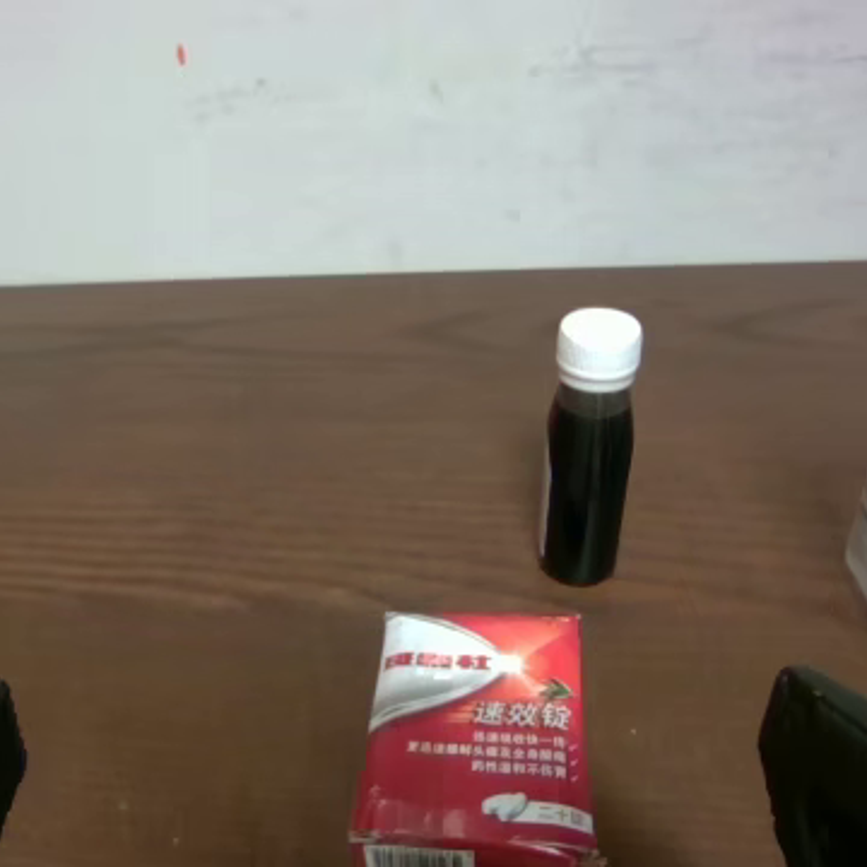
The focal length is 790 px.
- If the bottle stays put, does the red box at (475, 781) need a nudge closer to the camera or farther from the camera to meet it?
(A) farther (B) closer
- A
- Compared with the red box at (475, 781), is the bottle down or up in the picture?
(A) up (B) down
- A
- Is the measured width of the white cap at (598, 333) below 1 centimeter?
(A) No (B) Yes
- A
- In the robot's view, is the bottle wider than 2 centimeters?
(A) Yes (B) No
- A
